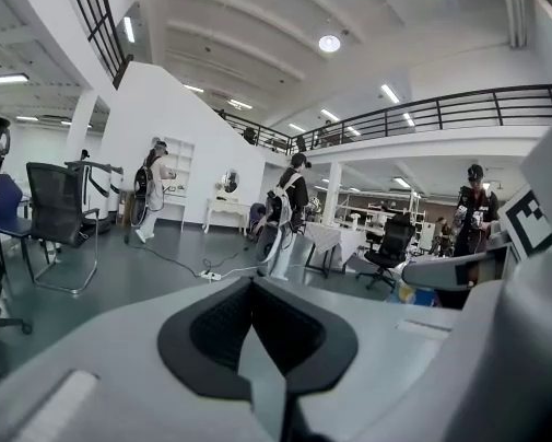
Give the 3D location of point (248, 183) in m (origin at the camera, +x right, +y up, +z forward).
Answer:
(-0.695, 0.971, 4.118)

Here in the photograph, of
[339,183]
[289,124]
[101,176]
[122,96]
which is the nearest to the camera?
[101,176]

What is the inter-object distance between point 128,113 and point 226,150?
2418 millimetres

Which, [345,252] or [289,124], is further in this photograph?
[289,124]

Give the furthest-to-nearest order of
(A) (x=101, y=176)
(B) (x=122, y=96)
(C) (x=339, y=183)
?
(C) (x=339, y=183) → (B) (x=122, y=96) → (A) (x=101, y=176)

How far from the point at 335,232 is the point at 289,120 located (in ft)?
26.200

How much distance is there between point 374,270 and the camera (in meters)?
3.100

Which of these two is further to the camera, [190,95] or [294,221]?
[190,95]

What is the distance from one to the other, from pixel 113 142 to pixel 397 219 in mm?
5568

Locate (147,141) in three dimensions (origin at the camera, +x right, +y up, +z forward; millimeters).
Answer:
(-2629, 1587, 2498)

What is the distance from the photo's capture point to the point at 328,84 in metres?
4.600

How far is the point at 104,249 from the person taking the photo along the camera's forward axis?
54.54 inches

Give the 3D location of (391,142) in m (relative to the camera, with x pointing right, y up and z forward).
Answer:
(2.575, 1.583, 3.040)

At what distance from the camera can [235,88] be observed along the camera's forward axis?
6.140 meters

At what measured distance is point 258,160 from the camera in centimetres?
419.4

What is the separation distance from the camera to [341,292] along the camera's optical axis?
6.771 ft

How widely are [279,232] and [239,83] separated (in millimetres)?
7629

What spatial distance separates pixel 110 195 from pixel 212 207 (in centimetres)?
201.4

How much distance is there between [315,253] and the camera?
3550mm

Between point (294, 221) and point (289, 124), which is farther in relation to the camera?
point (289, 124)

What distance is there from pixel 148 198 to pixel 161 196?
0.658ft

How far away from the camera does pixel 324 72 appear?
4565mm

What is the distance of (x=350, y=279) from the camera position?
252.8 centimetres
